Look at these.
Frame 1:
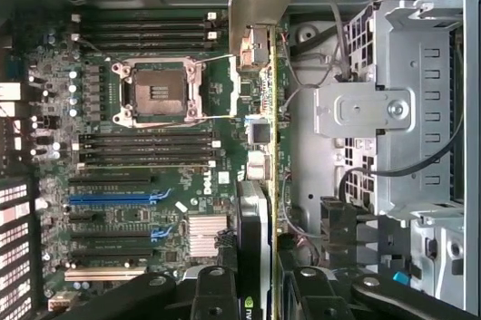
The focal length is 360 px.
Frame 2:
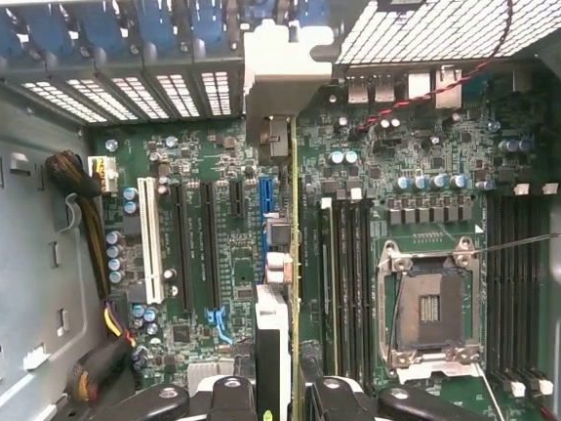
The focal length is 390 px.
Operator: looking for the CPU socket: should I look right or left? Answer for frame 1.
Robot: left
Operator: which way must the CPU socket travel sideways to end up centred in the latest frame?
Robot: left
